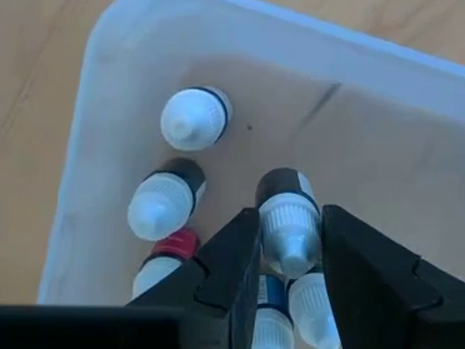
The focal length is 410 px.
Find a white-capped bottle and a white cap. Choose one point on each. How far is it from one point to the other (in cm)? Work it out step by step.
White-capped bottle: at (166, 198), depth ~ 11.3 cm
White cap: at (194, 119), depth ~ 10.9 cm
Difference in the image plane ~ 2.3 cm
Depth difference = 11.3 - 10.9 = 0.4 cm
Straight-line distance = sqrt(difference in the image plane**2 + depth difference**2) = sqrt(2.3**2 + 0.4**2) = 2.3 cm
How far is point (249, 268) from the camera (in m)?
0.074
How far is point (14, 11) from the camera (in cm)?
14.4
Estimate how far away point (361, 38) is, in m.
0.143
